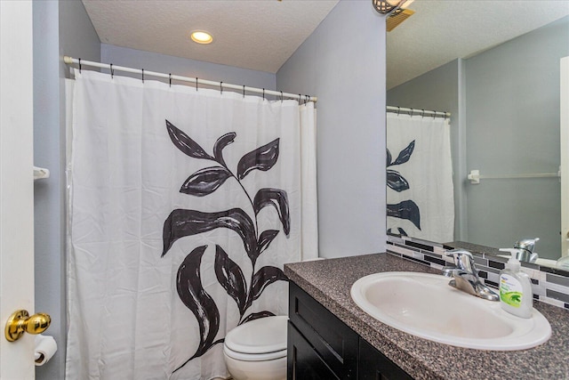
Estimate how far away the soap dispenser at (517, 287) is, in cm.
70.9
